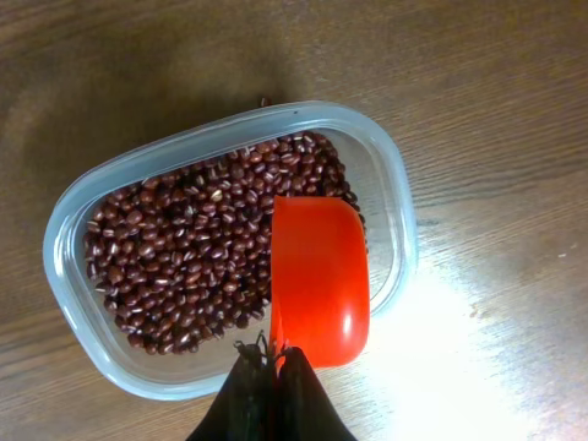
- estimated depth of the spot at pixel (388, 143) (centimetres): 17.4
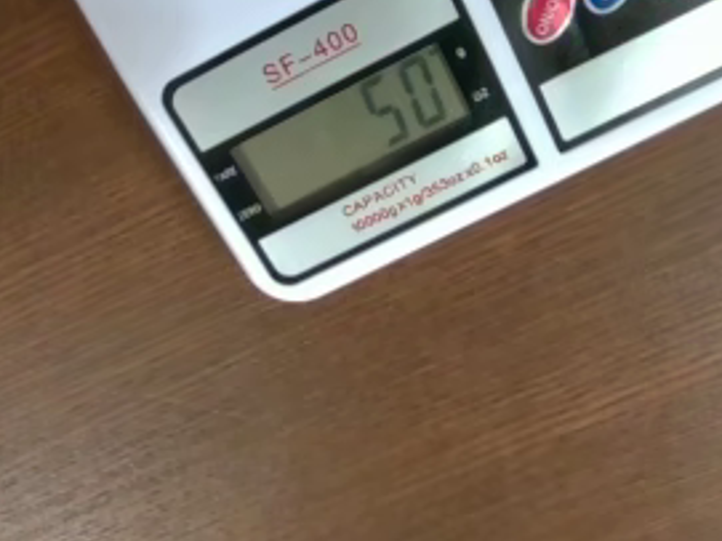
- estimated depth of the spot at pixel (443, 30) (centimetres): 18.6
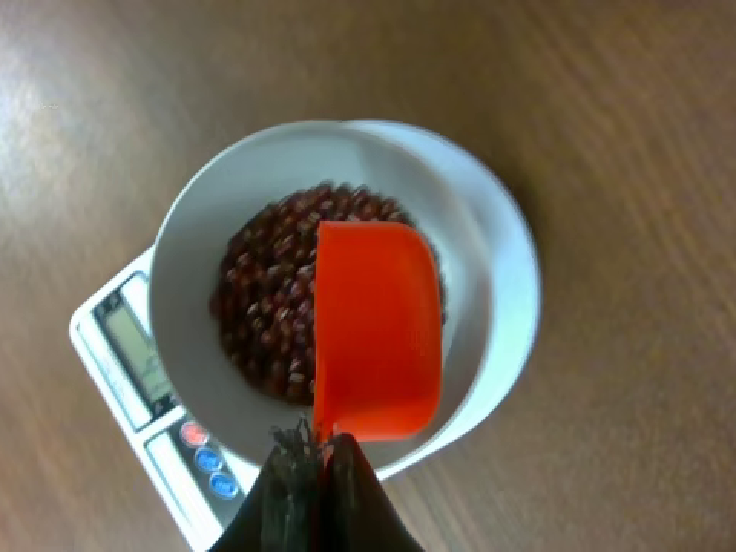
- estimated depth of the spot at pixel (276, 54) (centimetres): 25.4
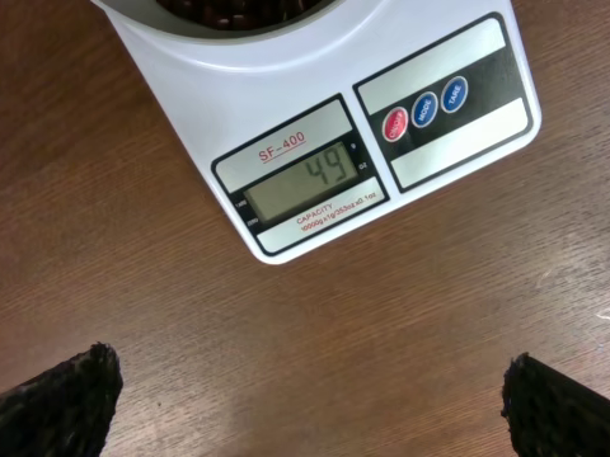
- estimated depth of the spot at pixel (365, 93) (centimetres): 18.1
